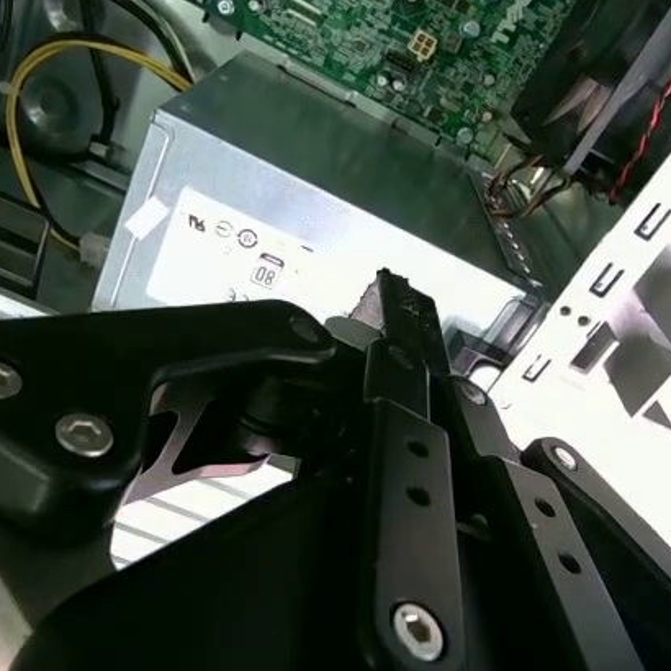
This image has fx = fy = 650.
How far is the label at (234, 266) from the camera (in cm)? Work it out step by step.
Physical size ≈ 5.1 cm
Edge pixels: (164, 241), (308, 293)
Size in pixels = √((308 - 164)² + (293 - 241)²) = 153 px
Distance = focal length · physical size / size in pixels = 650 · 5.1 / 153 = 21.7 cm
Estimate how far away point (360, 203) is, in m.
0.212
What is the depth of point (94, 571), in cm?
7.1
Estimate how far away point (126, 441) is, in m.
0.076
